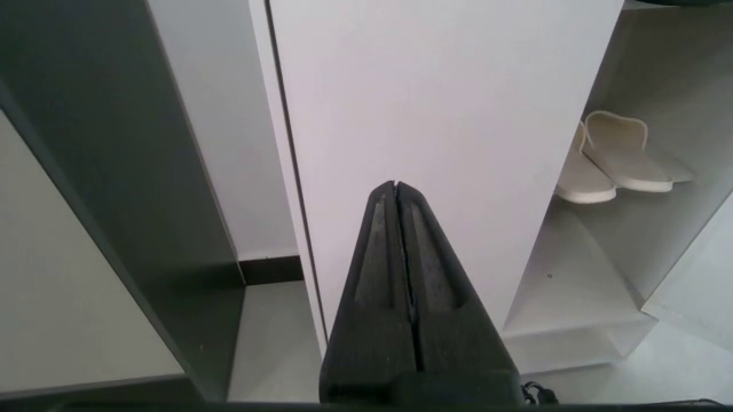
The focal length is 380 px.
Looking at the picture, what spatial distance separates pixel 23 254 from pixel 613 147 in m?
0.65

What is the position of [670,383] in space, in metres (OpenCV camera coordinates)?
(0.489, 0.279, 0.597)

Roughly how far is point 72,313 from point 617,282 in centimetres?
71.4

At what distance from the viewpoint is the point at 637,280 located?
1.768 feet

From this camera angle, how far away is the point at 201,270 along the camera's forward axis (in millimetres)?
546

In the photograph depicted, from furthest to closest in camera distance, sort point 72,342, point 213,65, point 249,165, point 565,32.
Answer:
point 249,165 → point 213,65 → point 72,342 → point 565,32

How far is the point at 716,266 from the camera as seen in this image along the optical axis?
1.447ft

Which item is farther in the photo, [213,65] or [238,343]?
[238,343]

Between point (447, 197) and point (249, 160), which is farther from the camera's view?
point (249, 160)

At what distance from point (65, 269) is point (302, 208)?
0.23 meters

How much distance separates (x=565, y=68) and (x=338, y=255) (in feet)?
0.82

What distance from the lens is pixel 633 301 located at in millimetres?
544

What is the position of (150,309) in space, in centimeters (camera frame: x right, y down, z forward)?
(-23.0, 10.6, 39.8)

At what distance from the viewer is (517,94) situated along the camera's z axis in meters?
0.29

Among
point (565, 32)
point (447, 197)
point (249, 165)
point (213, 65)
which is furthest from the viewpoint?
point (249, 165)

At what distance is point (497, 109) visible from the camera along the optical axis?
0.964 feet

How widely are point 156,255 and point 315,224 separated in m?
0.21

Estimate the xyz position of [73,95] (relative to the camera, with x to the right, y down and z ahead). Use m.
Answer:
(-0.242, -0.095, 0.307)

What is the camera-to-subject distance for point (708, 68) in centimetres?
42.3

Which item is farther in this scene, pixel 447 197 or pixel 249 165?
pixel 249 165

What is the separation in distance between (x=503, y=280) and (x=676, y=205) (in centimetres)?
25.1

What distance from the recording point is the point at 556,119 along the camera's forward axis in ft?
1.01

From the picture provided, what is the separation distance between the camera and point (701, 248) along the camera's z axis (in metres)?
0.44
